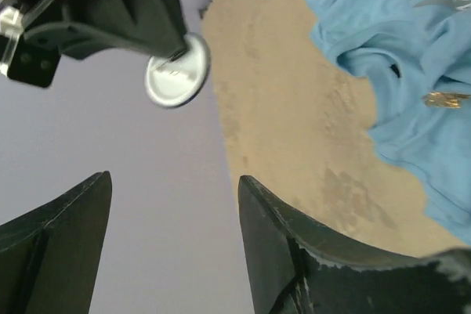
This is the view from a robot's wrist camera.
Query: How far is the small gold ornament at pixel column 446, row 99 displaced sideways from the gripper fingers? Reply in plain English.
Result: I'd say 222mm right.
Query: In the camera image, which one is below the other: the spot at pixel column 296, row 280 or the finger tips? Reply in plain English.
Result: In the camera image, the spot at pixel column 296, row 280 is below the finger tips.
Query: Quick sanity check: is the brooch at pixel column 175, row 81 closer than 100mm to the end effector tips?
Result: yes
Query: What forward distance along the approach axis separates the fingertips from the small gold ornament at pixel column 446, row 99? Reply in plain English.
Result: It's 125mm.
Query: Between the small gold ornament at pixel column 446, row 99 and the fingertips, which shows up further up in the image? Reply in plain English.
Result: The small gold ornament at pixel column 446, row 99 is further up in the image.
